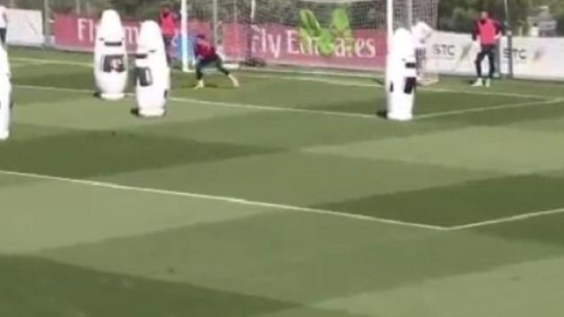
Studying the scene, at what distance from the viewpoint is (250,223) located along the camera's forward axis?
19499mm

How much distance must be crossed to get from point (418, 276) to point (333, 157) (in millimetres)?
9104

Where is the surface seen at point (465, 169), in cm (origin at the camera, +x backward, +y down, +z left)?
(-2410, 14, -245)

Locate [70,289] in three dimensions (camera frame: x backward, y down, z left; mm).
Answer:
(-15762, 1145, 1848)

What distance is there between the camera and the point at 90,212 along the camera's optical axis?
20.4m

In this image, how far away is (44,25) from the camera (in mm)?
49397

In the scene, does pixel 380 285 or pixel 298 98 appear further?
pixel 298 98

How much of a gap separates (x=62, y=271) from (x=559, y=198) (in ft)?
23.1

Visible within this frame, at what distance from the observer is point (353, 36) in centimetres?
4050

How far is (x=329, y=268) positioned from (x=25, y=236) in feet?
12.0

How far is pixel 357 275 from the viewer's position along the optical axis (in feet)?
53.6

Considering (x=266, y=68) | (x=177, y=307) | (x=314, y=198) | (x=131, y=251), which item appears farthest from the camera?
(x=266, y=68)

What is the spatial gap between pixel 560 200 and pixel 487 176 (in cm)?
230

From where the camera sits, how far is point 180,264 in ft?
55.6

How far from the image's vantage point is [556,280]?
1602cm

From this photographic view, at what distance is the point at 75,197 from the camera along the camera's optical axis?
848 inches

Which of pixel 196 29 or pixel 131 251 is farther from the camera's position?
pixel 196 29

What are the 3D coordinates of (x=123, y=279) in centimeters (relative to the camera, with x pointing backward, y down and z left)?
(-1622, 109, 143)

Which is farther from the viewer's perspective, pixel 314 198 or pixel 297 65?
pixel 297 65

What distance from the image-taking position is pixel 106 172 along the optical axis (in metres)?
23.8

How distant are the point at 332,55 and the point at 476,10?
12.7 feet

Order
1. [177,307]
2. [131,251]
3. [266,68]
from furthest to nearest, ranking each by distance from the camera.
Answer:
[266,68], [131,251], [177,307]

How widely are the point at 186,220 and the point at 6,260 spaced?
298cm
